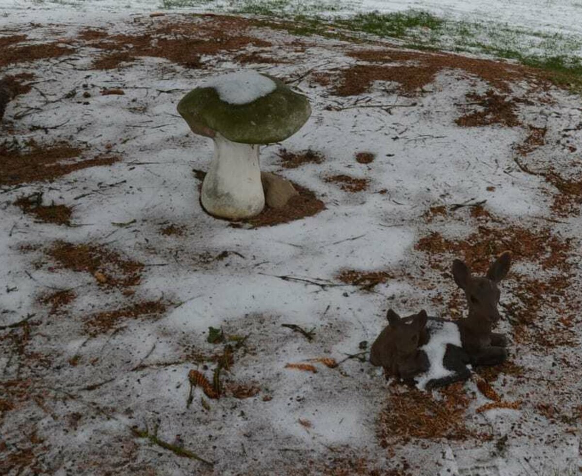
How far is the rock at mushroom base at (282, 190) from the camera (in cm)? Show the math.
Endpoints: (275, 173), (275, 209)
Actual size ≈ 28.4 cm
Apparent size = 209 - 173 = 36 px
Focal length ≈ 530 px
Depth = focal length × actual size / apparent size = 530 × 28.4 / 36 = 418.1 cm
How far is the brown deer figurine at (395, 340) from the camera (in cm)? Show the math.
Endpoints: (391, 309), (391, 376)
Actual size ≈ 33.1 cm
Apparent size = 376 - 309 = 67 px
Depth = focal length × actual size / apparent size = 530 × 33.1 / 67 = 261.8 cm
